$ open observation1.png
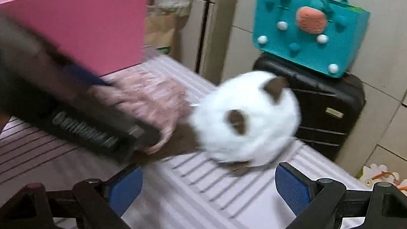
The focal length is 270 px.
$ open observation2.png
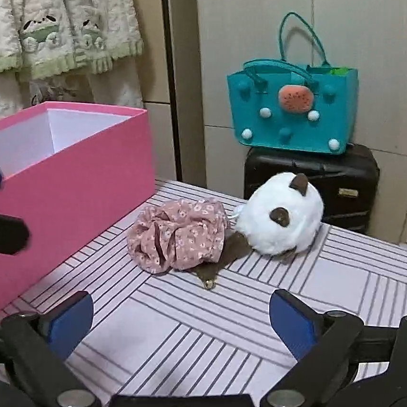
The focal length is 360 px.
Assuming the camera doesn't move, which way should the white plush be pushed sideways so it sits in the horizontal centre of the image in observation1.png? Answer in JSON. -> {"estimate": "left"}
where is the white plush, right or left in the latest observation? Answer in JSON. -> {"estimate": "right"}
